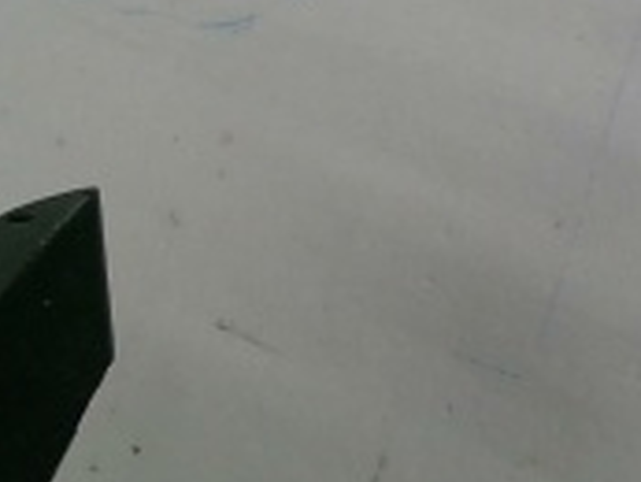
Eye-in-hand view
how far away is pixel (527, 176) from pixel (483, 198)
Report lengths in centimeters.
Answer: 1 centimetre.
Depth to pixel (483, 198), please.
(a) 34 centimetres (b) 17 centimetres
Answer: b
Give me the depth of pixel (557, 302).
(a) 8 centimetres (b) 17 centimetres
Answer: b
Say the depth of pixel (509, 90).
(a) 25 centimetres (b) 35 centimetres (c) 49 centimetres (d) 17 centimetres
Answer: d
In terms of depth, which comes first from the camera: pixel (172, 16) or pixel (602, 253)?
(a) pixel (172, 16) (b) pixel (602, 253)
Answer: b
30 centimetres — is pixel (527, 176) closer than that to the camera?
(a) Yes (b) No
Answer: a
So how far is pixel (602, 253) from pixel (509, 90)?
(a) 9 centimetres (b) 2 centimetres (c) 4 centimetres
Answer: c
How far is pixel (238, 205) from me, looking through this camera?
(a) 18 centimetres (b) 39 centimetres
Answer: a
